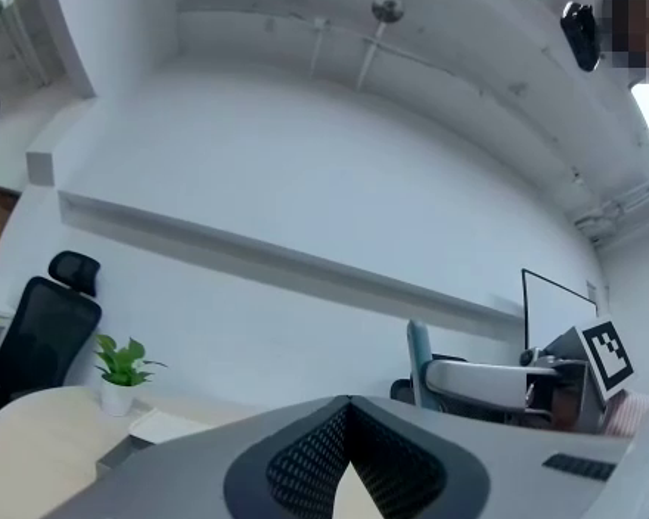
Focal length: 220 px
- the spot at [264, 261] camera range (millimetres): 1145
- real distance the spot at [297, 249] to the spot at [264, 261] (millimetres): 222
- depth separation the spot at [193, 140] to the spot at [381, 105] (millimetres): 466
- nearer to lens (the spot at [443, 87] / the spot at [297, 249]): spot at [297, 249]
- the spot at [443, 87] to the spot at [193, 140] dist (millimetres): 1898
